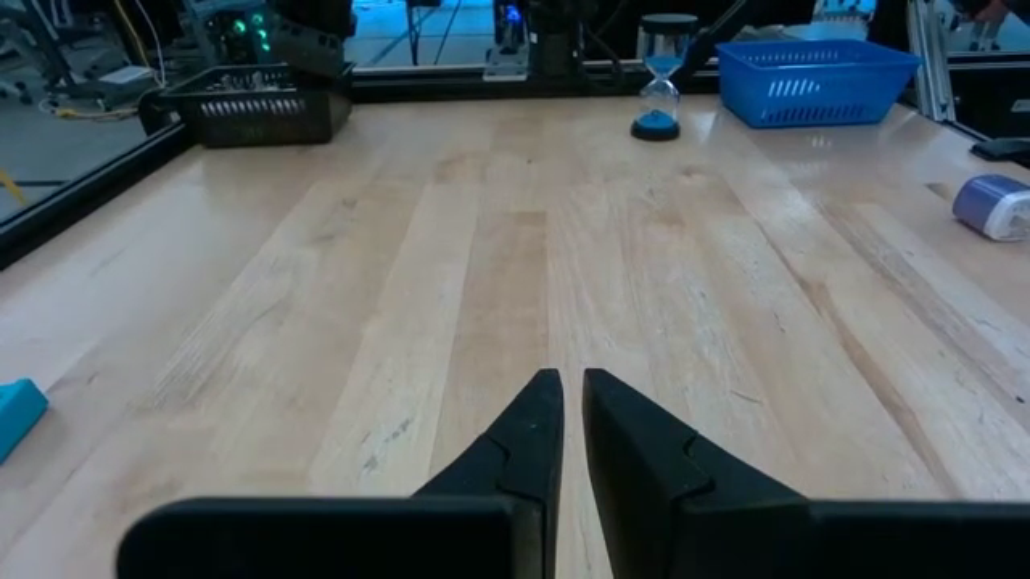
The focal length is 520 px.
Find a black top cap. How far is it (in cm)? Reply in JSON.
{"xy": [655, 23], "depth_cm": 43.1}
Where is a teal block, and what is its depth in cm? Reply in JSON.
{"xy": [29, 399], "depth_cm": 22.2}
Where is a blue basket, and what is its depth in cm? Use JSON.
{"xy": [807, 82], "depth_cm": 46.1}
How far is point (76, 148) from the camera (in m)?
2.815
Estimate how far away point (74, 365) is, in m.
0.254
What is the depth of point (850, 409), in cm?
21.5
